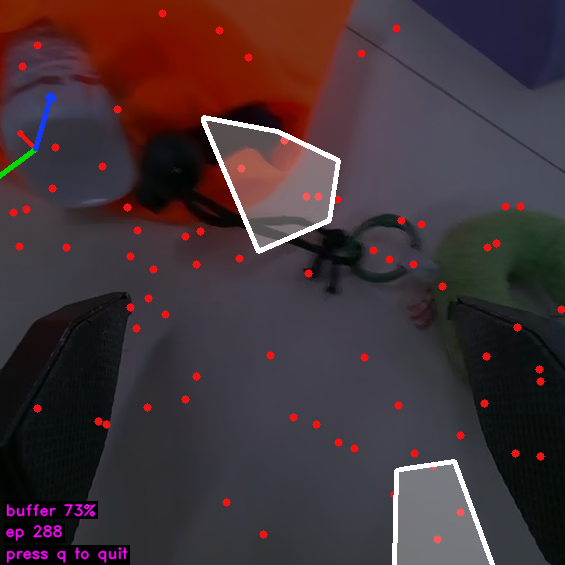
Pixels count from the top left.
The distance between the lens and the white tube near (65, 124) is 113 millimeters.
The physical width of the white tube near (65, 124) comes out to 29 millimeters.
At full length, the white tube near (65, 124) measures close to 48 millimeters.
